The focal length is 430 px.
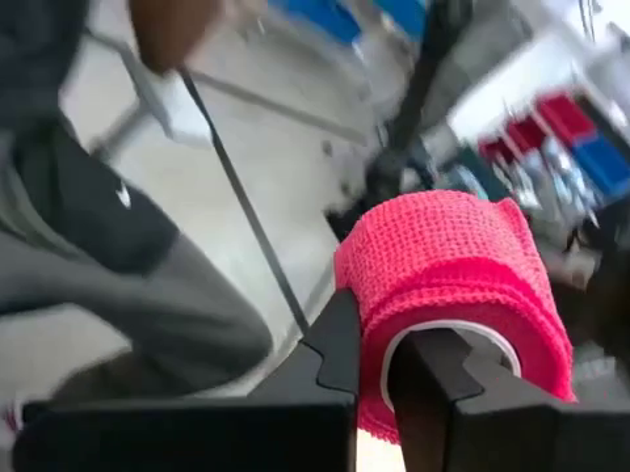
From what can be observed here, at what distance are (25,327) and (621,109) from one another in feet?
15.740

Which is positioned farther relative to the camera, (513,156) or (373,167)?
(513,156)

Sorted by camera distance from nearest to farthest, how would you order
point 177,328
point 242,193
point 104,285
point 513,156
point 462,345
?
point 462,345 → point 104,285 → point 177,328 → point 242,193 → point 513,156

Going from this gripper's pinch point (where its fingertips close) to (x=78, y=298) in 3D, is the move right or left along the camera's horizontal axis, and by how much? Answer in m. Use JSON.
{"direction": "left", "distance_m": 0.333}

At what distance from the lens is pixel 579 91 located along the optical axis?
150.64 inches

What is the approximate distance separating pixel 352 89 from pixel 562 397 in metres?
4.650

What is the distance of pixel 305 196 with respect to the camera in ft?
8.405

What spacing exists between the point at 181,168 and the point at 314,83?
2.242 metres

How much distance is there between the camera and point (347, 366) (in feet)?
0.221

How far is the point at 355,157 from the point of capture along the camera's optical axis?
348.2cm

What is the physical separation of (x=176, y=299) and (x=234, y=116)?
2071 mm

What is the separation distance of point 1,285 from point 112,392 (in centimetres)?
34.2

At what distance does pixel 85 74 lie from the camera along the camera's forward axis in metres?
1.839

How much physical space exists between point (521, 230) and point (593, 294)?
0.145m

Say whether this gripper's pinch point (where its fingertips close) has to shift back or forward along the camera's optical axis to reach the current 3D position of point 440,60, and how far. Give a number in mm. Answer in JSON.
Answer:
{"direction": "forward", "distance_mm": 446}

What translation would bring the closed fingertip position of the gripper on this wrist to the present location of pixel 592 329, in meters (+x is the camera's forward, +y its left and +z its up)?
(0.100, -0.126, -0.029)

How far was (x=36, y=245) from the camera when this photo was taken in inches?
21.97

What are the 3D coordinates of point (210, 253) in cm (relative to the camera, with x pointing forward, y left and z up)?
(176.7, 42.7, -7.3)

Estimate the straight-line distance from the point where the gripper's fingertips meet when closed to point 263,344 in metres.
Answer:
0.653

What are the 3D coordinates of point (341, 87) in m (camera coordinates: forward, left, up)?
(4.339, -0.281, 1.525)

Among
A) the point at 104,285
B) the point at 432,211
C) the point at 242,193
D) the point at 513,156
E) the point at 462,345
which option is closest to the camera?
the point at 462,345

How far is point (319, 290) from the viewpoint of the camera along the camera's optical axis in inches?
83.65

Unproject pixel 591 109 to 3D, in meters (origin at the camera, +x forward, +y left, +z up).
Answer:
(3.646, -2.460, 1.128)

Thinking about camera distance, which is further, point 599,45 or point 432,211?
point 599,45

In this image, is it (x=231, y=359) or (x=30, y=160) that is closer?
(x=30, y=160)

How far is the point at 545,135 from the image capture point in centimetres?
342.0

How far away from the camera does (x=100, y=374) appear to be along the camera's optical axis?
31.49 inches
